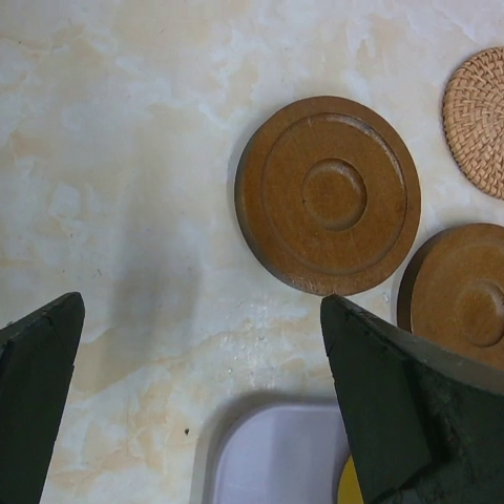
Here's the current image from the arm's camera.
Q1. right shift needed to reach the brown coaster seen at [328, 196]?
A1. Yes.

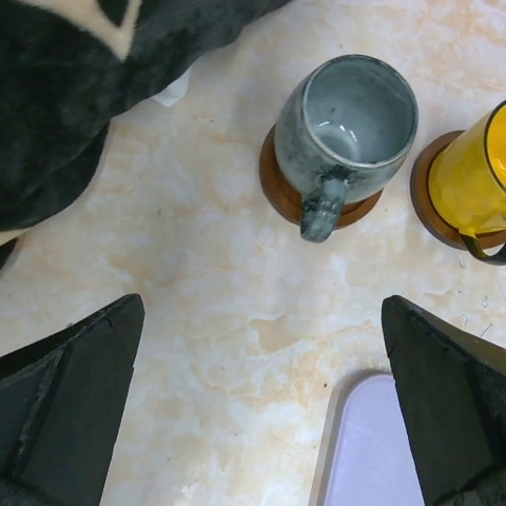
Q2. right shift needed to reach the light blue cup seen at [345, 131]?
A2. Yes.

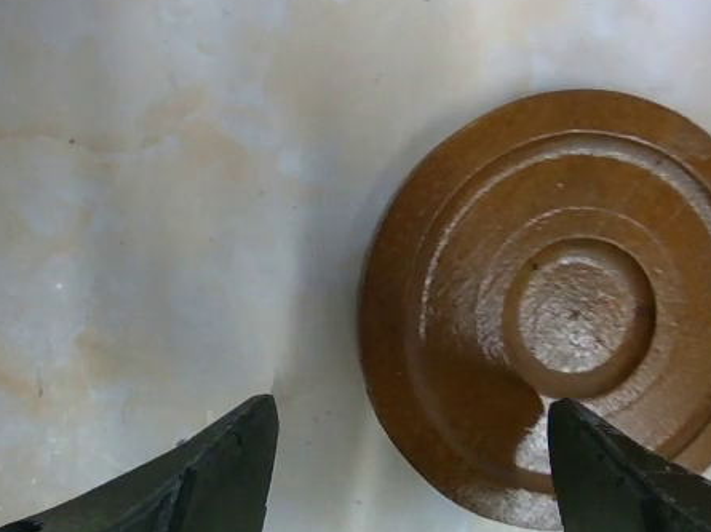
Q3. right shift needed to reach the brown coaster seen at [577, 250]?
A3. Yes.

